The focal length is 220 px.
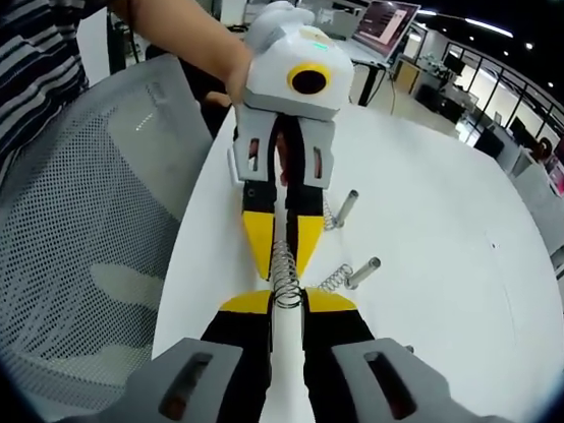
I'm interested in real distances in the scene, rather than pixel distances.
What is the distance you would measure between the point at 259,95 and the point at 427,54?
6.507 m

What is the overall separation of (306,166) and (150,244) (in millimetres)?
200

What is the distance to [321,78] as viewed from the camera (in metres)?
0.107

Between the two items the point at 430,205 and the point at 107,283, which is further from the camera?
the point at 430,205

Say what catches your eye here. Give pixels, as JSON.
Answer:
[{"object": "grey mesh chair", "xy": [69, 251]}]

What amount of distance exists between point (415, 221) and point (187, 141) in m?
0.382

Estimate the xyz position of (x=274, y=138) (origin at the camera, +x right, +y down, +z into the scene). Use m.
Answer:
(-0.006, -0.055, 0.157)

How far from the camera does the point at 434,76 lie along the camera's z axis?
3.348 meters

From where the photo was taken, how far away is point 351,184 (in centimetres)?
33.1

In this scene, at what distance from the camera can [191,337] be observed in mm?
164

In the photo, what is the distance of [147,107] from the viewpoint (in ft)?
0.700

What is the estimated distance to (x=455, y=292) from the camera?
22.5cm

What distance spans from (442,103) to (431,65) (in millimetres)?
1001

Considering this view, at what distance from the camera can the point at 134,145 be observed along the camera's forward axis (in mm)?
205

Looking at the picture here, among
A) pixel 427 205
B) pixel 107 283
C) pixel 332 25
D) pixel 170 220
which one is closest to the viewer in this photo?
pixel 107 283

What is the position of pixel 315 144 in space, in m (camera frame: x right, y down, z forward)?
(0.026, -0.053, 0.164)

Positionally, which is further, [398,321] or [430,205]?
[430,205]

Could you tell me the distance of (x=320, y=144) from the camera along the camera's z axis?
0.543 feet
